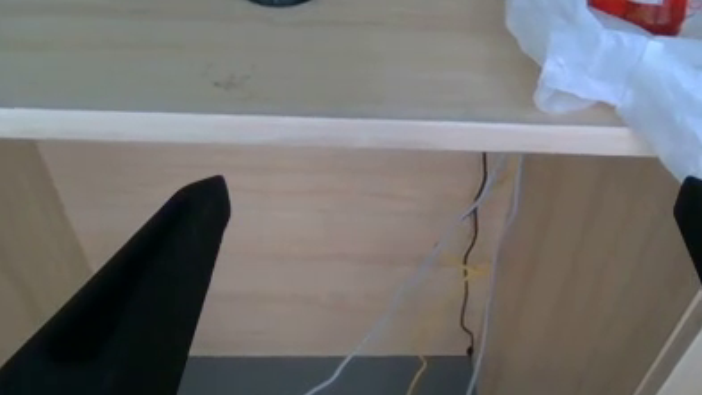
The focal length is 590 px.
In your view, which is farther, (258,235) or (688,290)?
(258,235)

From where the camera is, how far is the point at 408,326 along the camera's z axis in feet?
3.926

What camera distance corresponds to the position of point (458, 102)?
1.086 feet

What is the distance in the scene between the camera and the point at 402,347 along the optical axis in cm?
124.6

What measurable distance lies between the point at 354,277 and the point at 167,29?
30.66 inches

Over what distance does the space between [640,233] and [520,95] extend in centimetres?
27.6

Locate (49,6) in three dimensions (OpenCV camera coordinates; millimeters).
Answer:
(-197, -126, 416)

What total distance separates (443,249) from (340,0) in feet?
2.211

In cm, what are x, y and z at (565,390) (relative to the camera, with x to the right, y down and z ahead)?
(27.2, 24.4, 71.0)

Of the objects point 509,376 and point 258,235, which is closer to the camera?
point 509,376

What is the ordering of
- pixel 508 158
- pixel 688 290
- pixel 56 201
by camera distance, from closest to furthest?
pixel 688 290 < pixel 508 158 < pixel 56 201

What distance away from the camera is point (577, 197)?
0.680 m

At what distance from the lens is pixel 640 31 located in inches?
11.83

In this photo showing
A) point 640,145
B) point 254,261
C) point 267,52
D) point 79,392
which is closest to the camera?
point 79,392

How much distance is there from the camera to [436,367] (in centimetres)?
124.1

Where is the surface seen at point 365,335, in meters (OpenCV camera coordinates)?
(0.034, 0.291, 1.236)

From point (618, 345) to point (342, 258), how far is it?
1.942ft

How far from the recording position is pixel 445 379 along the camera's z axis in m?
1.221

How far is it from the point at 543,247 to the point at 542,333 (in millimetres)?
122

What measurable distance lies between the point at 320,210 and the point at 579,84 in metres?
0.731

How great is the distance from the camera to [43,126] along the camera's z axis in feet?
1.077

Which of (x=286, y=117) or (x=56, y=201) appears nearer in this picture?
(x=286, y=117)

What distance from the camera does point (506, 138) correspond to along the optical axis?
31.8 cm
